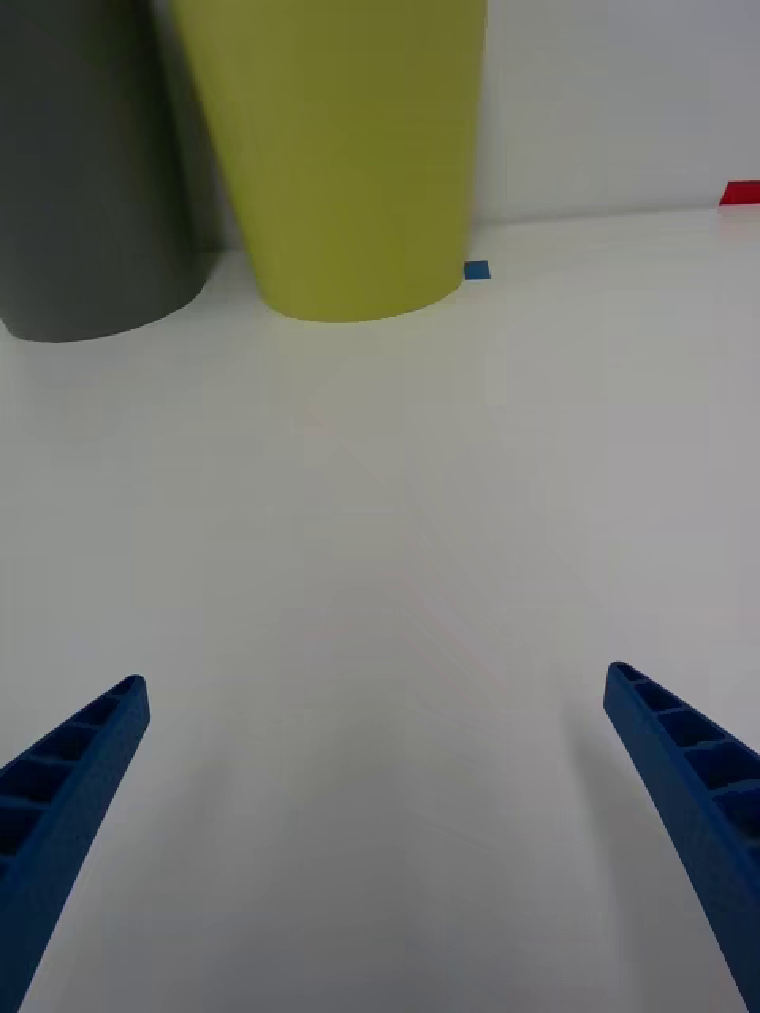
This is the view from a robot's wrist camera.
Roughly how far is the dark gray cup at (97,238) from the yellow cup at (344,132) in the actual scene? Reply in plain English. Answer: Best guess: 17.7 cm.
